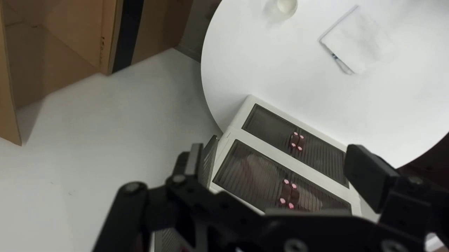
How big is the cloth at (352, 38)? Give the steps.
Real size ≈ 18.5 cm
Edges: (337, 21), (375, 64)
Size in pixels = sqrt((375 - 337)^2 + (64 - 21)^2) = 57 px
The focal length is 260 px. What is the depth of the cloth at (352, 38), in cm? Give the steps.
Distance from the camera = focal length * real size / size in pixels = 260 * 18.5 / 57 = 84.4 cm
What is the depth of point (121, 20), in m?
1.14
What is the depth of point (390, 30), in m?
0.77
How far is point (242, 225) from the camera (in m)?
0.08
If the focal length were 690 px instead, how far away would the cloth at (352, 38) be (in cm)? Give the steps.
Distance from the camera = focal length * real size / size in pixels = 690 * 18.5 / 57 = 223.9 cm
